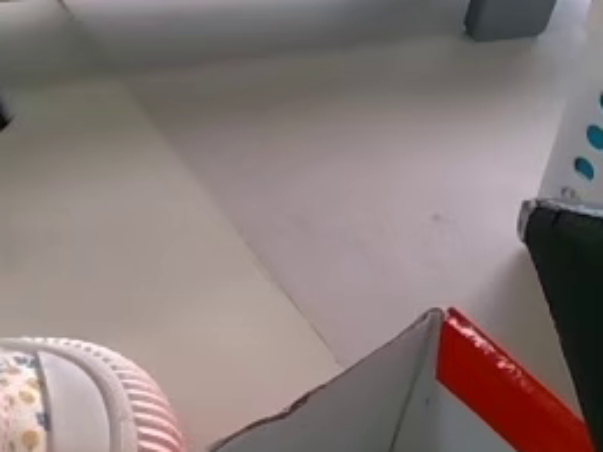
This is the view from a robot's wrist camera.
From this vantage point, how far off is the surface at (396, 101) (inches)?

Around 17.1 inches.

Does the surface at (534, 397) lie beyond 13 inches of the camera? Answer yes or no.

No.

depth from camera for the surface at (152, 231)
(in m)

0.360 metres from the camera.

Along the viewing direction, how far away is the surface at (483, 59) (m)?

0.465 metres, roughly.

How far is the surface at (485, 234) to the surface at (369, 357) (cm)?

roughly 15.9 centimetres

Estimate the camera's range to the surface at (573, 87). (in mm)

Roughly 316 millimetres from the viewpoint.

